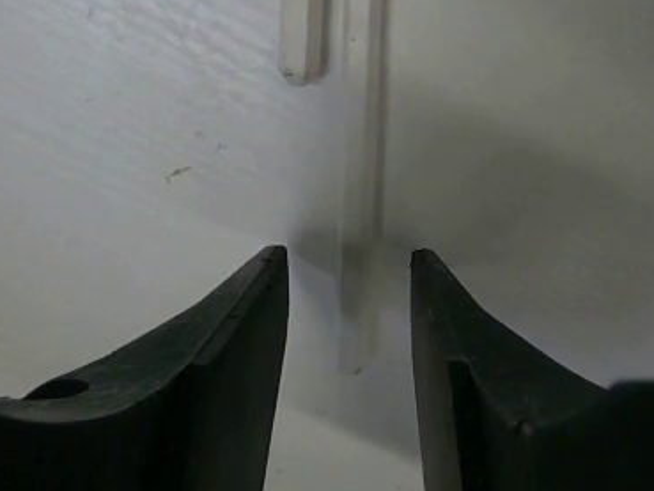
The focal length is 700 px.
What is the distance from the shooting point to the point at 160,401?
74 mm

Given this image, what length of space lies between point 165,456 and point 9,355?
14.1 cm

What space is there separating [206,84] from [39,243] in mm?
63

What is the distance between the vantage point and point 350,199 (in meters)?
0.15

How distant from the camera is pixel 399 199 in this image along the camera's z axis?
0.14 metres

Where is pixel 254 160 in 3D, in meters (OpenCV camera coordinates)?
(-0.015, -0.018, 0.147)

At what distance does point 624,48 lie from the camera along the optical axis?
0.392ft

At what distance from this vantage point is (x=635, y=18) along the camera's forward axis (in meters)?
0.12

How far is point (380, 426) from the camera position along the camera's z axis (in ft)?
0.60

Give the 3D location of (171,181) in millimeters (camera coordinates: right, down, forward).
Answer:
(-34, -14, 154)

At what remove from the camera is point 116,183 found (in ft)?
0.52

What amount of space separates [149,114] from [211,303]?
0.05m

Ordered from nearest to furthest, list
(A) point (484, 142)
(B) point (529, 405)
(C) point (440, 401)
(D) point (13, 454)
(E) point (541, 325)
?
(D) point (13, 454) < (B) point (529, 405) < (C) point (440, 401) < (A) point (484, 142) < (E) point (541, 325)

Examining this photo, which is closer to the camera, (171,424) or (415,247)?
(171,424)

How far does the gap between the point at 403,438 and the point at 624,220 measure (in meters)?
0.08

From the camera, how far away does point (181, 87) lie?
14.1 centimetres

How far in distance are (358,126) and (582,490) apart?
103 mm

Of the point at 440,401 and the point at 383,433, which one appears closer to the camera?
the point at 440,401

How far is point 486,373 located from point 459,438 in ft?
0.04

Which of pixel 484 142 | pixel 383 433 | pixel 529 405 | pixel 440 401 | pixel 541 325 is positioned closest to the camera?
pixel 529 405

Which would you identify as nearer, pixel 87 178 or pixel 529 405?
pixel 529 405

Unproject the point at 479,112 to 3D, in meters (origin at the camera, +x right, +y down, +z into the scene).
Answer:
(0.030, -0.026, 0.132)

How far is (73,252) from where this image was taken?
0.17 meters
